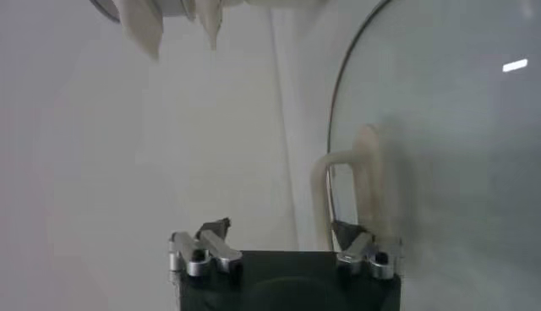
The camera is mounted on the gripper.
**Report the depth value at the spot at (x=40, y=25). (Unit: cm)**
52.1

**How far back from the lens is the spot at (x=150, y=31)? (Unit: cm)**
23.9

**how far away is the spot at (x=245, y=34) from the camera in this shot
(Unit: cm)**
57.0

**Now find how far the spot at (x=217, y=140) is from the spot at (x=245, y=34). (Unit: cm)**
22.6

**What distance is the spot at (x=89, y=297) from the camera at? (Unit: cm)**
54.0

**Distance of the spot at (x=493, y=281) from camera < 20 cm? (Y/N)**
Y

